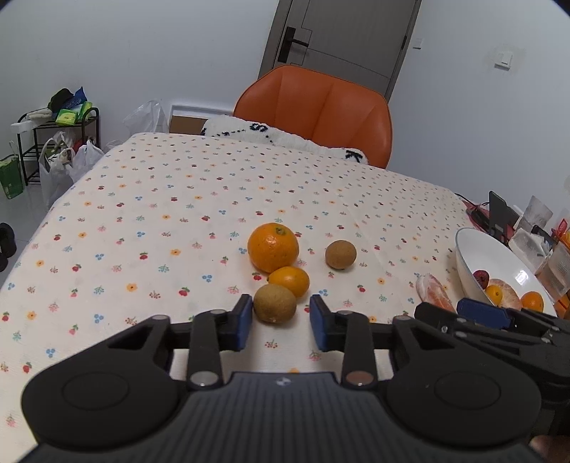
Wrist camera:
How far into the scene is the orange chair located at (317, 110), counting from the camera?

approx. 750 mm

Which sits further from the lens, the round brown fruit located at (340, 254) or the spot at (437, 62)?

the spot at (437, 62)

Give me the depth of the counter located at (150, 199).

approx. 242 mm

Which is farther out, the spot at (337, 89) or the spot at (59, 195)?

the spot at (59, 195)

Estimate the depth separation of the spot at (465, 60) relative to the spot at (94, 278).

approx. 720 mm

